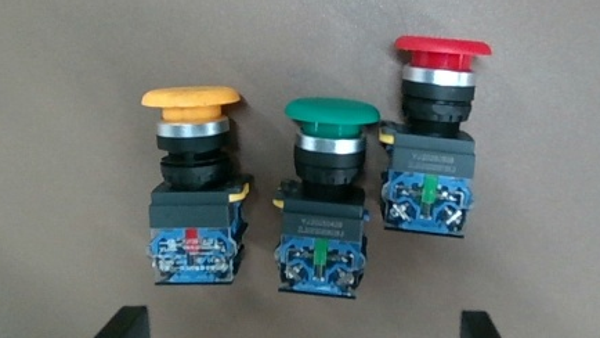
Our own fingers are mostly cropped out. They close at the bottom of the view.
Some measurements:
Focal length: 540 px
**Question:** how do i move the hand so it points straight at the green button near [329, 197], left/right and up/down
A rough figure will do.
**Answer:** Slide 1 cm to the right and 3 cm up.

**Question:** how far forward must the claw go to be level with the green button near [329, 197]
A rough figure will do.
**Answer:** 6 cm from the fingertips.

